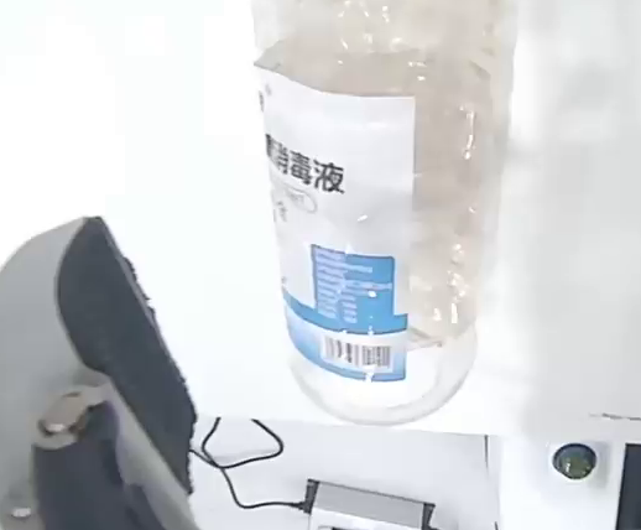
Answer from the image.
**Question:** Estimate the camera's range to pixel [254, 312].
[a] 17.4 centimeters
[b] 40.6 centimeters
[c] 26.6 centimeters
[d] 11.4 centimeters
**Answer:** [c]

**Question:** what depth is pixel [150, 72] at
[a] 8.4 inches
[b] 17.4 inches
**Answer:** [a]

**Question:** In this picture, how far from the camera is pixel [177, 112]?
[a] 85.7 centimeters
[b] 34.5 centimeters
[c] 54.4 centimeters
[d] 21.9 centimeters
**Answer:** [d]

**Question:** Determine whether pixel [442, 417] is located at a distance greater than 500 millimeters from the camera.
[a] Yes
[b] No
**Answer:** [b]

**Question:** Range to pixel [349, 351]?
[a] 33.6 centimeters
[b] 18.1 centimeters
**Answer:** [b]

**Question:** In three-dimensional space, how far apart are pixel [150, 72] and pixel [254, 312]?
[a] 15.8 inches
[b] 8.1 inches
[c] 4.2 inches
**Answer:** [c]

